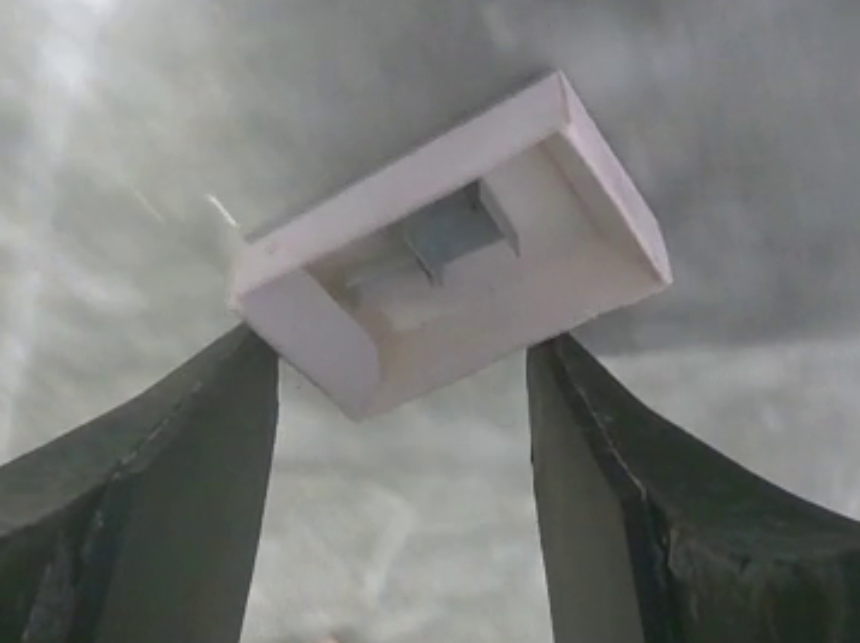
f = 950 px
Query: Which way must you shift to be aligned with the small white box located at [503, 233]: left or right?
A) left B) right
Result: B) right
Query: How far is the small white box located at [503, 233] from me, looking through this camera?
A) 4.6 cm B) 2.7 cm C) 13.1 cm D) 7.8 cm
Result: C) 13.1 cm
